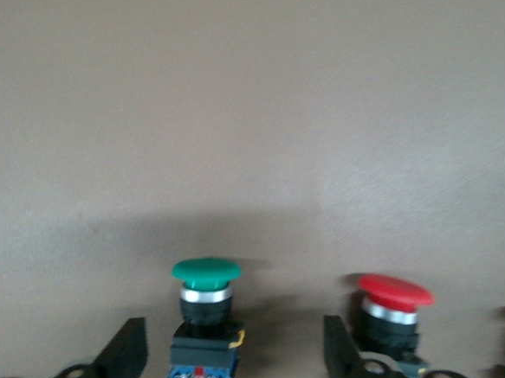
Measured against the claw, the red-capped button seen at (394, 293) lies right.
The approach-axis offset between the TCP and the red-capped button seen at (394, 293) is 0.5 centimetres.
